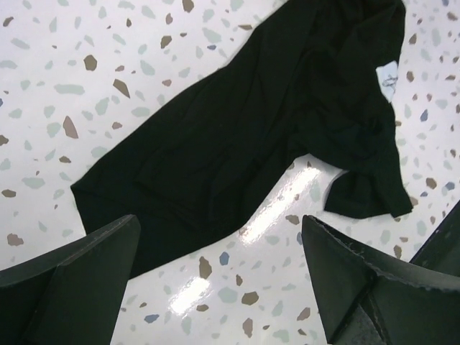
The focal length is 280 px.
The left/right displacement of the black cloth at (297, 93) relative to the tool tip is 88 mm to the right.
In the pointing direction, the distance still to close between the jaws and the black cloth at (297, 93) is 224 mm.
